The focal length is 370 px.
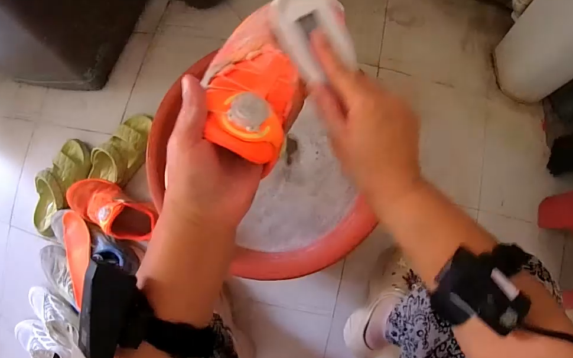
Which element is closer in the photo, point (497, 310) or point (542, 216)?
point (497, 310)

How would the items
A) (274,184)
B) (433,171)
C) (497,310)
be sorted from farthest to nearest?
1. (433,171)
2. (274,184)
3. (497,310)

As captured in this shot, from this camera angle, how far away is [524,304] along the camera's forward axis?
7.63 inches

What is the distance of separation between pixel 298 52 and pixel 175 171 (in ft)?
0.472

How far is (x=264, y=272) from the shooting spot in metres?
0.636

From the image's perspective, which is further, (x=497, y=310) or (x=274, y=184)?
(x=274, y=184)

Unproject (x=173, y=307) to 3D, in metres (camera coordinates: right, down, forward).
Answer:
(-0.081, 0.090, 0.238)

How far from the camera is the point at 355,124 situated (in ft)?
0.919

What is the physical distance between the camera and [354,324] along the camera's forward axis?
68.2 cm

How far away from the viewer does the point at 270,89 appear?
0.963 feet

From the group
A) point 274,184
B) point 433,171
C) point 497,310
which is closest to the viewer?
point 497,310

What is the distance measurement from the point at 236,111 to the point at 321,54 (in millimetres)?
90

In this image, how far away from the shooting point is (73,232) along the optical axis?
0.701m

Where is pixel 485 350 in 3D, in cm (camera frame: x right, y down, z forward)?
(15.3, 13.1, 22.7)

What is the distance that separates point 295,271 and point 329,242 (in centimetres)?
9.0

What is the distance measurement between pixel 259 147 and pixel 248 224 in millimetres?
431

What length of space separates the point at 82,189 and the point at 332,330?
0.622 m

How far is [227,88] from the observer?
0.921ft

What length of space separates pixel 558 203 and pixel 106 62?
4.203ft

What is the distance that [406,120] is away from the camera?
285 mm

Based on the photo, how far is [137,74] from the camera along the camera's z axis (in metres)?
0.862

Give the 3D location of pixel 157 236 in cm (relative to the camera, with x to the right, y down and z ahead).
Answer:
(-9.4, 4.0, 25.1)
